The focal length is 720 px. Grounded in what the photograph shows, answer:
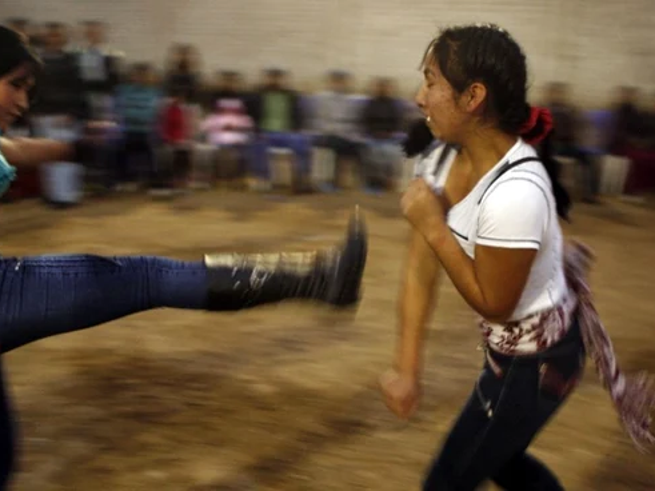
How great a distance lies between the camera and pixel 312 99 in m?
9.20

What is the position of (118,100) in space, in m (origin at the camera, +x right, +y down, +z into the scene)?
(-2.44, -1.69, 8.32)

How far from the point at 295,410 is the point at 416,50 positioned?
8744 millimetres

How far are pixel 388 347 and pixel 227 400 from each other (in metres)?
1.19

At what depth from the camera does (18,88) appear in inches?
72.4

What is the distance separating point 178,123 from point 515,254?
7.45 metres

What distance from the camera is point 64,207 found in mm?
7666

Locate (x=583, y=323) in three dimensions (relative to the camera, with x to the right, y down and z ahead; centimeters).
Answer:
(64, 20, 182)

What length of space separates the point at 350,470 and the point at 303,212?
5.13 m

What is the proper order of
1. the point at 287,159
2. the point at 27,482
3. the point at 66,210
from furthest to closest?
the point at 287,159, the point at 66,210, the point at 27,482

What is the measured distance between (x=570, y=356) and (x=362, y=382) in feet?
7.17

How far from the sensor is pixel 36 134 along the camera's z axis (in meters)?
7.70

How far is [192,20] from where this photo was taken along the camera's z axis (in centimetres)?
1218

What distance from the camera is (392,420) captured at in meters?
3.44

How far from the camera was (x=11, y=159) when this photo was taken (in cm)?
220

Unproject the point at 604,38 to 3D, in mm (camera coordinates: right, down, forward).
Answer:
(3982, -2979, 10424)

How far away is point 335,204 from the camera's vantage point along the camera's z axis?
331 inches

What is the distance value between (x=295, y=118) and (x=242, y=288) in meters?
7.54

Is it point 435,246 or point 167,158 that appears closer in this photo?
point 435,246

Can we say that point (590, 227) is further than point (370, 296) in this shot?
Yes

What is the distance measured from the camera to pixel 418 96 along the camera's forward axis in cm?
175

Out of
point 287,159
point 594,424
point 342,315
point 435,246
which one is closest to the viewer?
point 435,246

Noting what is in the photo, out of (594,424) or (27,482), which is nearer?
(27,482)
